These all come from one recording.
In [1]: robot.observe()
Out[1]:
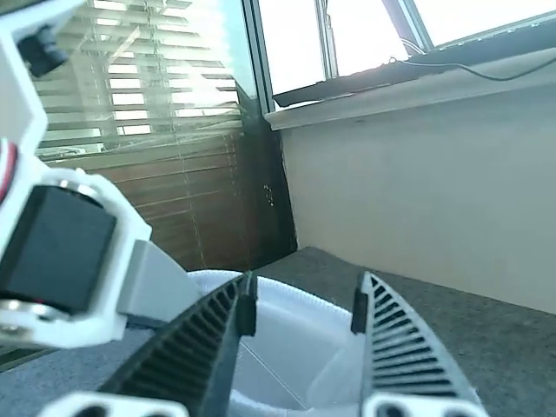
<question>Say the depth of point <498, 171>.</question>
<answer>44.9 cm.</answer>
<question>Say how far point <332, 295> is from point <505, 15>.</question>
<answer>50.6 cm.</answer>
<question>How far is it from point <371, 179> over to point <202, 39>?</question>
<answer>38.5 cm.</answer>
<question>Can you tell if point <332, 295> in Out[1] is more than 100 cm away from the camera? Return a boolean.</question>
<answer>False</answer>
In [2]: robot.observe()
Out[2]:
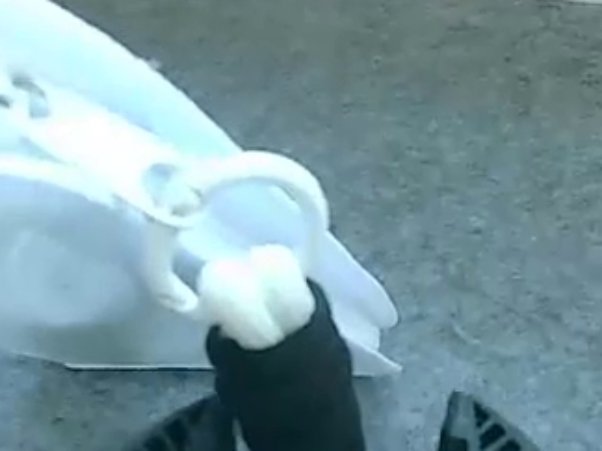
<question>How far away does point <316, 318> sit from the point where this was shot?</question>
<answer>11.6 cm.</answer>
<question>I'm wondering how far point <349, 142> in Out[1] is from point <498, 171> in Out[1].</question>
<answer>23.4 cm.</answer>
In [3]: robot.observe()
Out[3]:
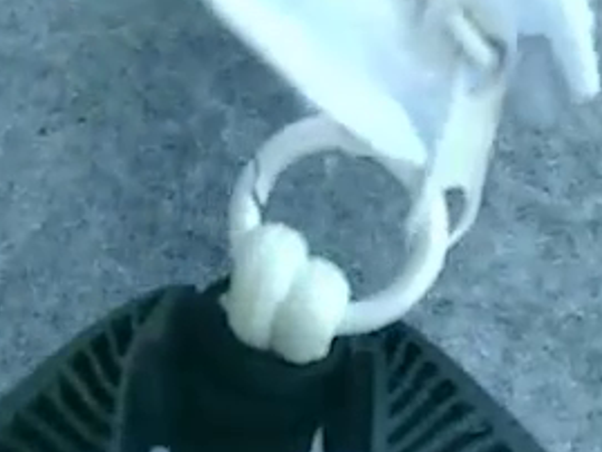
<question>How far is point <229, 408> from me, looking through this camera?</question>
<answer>11.6 cm.</answer>
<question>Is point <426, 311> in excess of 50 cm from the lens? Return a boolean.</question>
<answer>False</answer>
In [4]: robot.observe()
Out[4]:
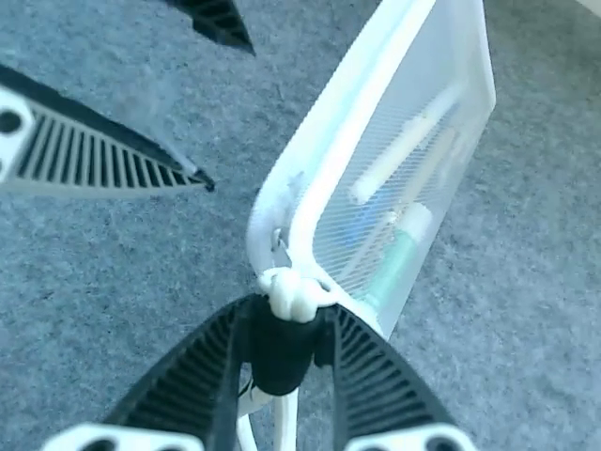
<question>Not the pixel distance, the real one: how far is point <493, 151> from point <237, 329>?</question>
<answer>26.0 cm.</answer>
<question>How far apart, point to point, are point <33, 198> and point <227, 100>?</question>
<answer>12.6 cm.</answer>
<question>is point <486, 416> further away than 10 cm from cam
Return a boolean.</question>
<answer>True</answer>
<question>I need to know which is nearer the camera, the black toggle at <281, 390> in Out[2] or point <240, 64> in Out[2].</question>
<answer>The black toggle at <281, 390> in Out[2].</answer>
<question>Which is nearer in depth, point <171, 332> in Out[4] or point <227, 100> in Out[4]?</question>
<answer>Point <171, 332> in Out[4].</answer>
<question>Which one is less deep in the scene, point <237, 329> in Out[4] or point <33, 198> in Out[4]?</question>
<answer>Point <237, 329> in Out[4].</answer>
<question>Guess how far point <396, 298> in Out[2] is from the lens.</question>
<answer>28.7 cm.</answer>
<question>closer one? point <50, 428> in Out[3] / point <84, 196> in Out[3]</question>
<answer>Point <50, 428> in Out[3].</answer>
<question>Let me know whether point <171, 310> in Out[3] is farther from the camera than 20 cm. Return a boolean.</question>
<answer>False</answer>
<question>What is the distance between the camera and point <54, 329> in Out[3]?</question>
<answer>22.2 cm.</answer>
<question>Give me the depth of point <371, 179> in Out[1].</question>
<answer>60.6 cm.</answer>
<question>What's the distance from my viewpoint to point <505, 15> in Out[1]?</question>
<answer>60.6 cm.</answer>
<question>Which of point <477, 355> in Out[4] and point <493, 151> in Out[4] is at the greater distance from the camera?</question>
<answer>Point <493, 151> in Out[4].</answer>
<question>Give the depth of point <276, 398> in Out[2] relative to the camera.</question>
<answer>11.4 cm.</answer>
